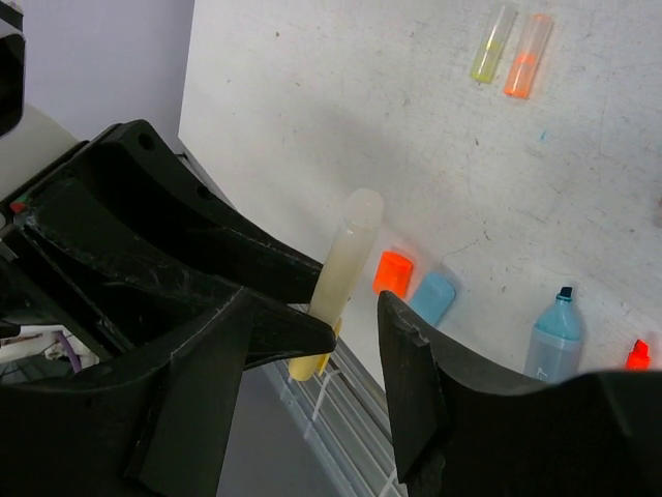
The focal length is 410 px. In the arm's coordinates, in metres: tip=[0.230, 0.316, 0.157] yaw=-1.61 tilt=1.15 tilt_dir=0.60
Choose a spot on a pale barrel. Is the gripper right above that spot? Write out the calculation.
Pale barrel: pixel (349, 249)
Going straight down, the gripper lands at: (513, 275)
Error right in the picture ≈ 0.004 m
Error up in the picture ≈ 0.018 m
Picture right, in the arm's axes = (cos(yaw), sin(yaw)) = (cos(-1.61), sin(-1.61)) = (-0.039, -0.999)
Picture up, in the arm's axes = (-sin(yaw), cos(yaw)) = (0.999, -0.039)
Move = error right × picture right + error up × picture up = 0.004 × (-0.039, -0.999) + 0.018 × (0.999, -0.039) = (0.018, -0.005) m
Target = tip + move = (0.230, 0.316) + (0.018, -0.005) = (0.248, 0.311) m
Length of the move = √(0.018² + (-0.005)²) = 0.019 m
Lined up (within 0.02 m)? 0.019 < 0.02, so yes
